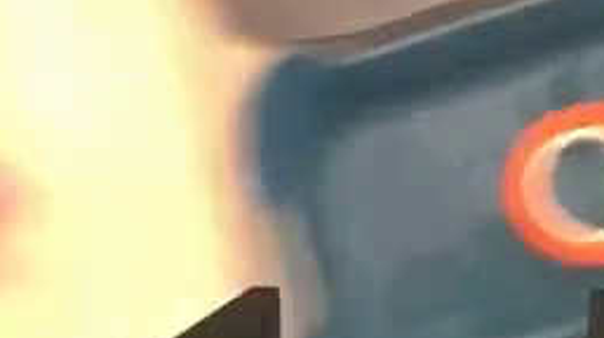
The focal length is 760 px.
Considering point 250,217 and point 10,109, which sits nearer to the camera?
point 250,217

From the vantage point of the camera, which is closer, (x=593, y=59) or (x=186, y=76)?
(x=593, y=59)

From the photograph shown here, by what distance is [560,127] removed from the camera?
307 millimetres

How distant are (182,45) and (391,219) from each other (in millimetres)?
128

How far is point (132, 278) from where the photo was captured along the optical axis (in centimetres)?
35.9

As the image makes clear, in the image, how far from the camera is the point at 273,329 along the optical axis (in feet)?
0.326

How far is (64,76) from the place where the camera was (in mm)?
378

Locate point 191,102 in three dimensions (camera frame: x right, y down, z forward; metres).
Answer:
(-0.050, -0.031, 0.361)

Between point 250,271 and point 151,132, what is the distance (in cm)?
8.0

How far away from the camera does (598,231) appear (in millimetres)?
290

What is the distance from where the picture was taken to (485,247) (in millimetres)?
318

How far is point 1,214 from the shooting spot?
1.241 ft

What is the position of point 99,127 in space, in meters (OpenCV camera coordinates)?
(-0.094, -0.019, 0.371)

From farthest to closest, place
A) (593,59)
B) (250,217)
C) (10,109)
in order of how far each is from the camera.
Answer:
(10,109), (250,217), (593,59)

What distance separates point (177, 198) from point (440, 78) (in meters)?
0.131

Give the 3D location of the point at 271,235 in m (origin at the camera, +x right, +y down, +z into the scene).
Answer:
(-0.012, 0.029, 0.332)

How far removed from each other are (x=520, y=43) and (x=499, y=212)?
0.071m

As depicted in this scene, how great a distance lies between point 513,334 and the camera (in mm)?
312

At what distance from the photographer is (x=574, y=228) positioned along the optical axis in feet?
0.962

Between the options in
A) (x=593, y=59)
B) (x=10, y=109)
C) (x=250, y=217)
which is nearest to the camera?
(x=593, y=59)

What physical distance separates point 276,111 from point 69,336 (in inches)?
5.88
